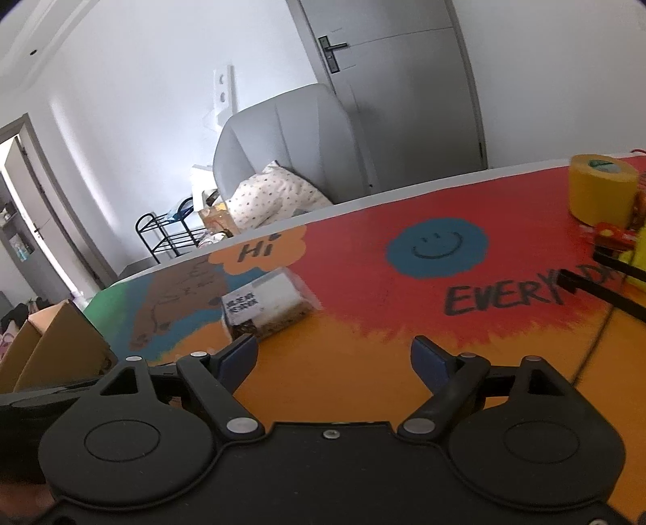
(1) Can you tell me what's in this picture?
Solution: A black two-fingered gripper is in front of a colourful painted tabletop with a small plastic-wrapped package on it, and behind the table are a grey chair, a patterned white cushion and a grey door.
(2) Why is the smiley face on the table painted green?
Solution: The smiley face is actually blue, not green.
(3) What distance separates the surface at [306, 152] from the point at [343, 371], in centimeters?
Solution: 83.3cm
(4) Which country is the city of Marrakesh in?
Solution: Morocco
